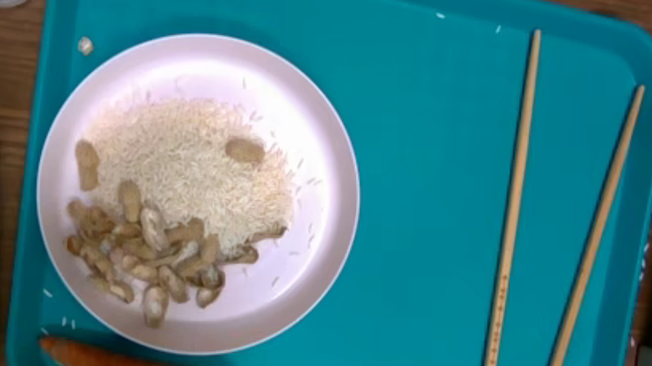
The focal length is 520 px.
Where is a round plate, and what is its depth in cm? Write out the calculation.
Pixel: (192, 64)
Opposite edges: (37, 194), (358, 194)
Span in pixels = 358 - 37 = 321 px
Real span: about 18.7 cm
Depth = focal length * real span / span in pixels = 520 * 18.7 / 321 = 30.3 cm
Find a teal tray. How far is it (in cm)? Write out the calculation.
Pixel: (405, 39)
Opposite edges: (28, 160), (642, 240)
Span in pixels = sqrt((642 - 28)^2 + (240 - 160)^2) = 619 px
Real span: about 41.0 cm
Depth = focal length * real span / span in pixels = 520 * 41.0 / 619 = 34.4 cm
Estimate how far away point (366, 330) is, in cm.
34.8
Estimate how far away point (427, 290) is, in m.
0.353
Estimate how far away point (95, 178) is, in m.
0.302
